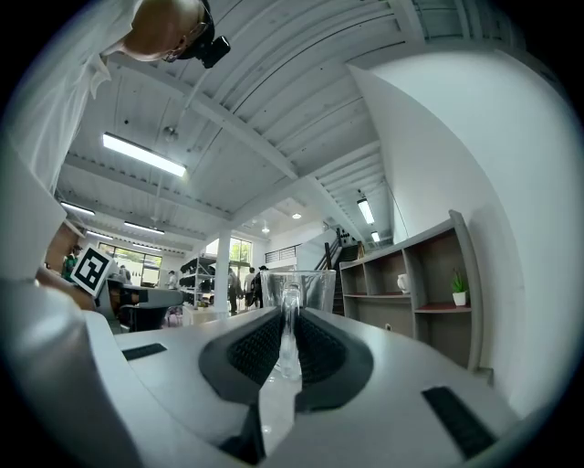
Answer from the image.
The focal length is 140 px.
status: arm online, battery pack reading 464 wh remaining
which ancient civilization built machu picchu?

the inca

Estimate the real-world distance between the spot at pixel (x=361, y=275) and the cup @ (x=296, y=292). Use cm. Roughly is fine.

109 centimeters

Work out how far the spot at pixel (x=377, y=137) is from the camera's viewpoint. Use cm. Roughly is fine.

136 centimeters

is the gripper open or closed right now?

it looks mostly closed, with the fingers close together.

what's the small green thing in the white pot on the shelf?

it's a little potted plant.

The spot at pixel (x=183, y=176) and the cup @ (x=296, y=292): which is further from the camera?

the spot at pixel (x=183, y=176)

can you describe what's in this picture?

it's a fisheye view from a gripper with black ridged fingers at a clear cup, in a big white room with a grey shelf on the right, people in the background and part of a person's head at the top left.

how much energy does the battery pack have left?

it has 464 wh remaining.

